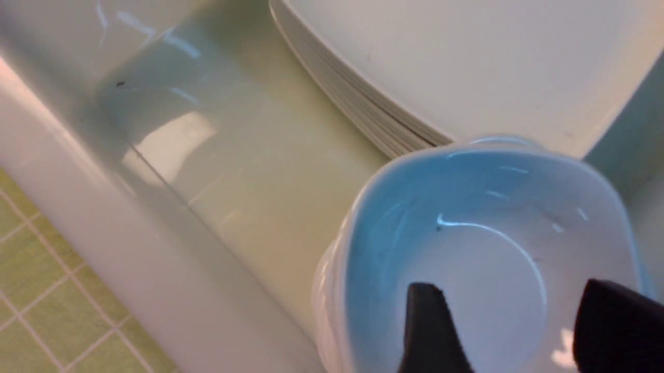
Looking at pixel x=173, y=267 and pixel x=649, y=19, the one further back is pixel x=649, y=19.
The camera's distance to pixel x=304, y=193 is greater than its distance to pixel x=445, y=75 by 2.3 inches.
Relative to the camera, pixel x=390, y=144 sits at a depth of 13.0 inches.
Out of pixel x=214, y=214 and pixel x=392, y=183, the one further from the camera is pixel x=214, y=214.
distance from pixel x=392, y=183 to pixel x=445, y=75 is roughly 5.1 inches
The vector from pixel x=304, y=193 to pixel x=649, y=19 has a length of 9.5 inches.
